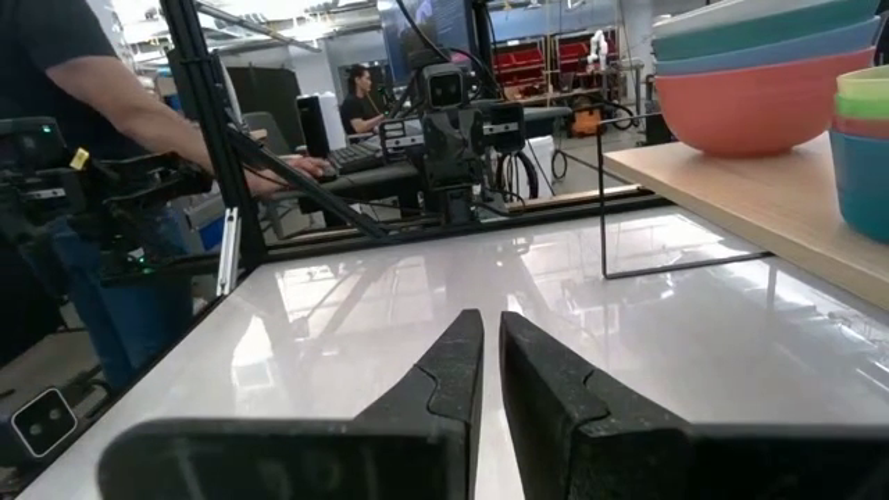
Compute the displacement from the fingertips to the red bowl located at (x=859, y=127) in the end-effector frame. 161 mm to the right, 39 mm up and 97 mm forward, relative to the hand.
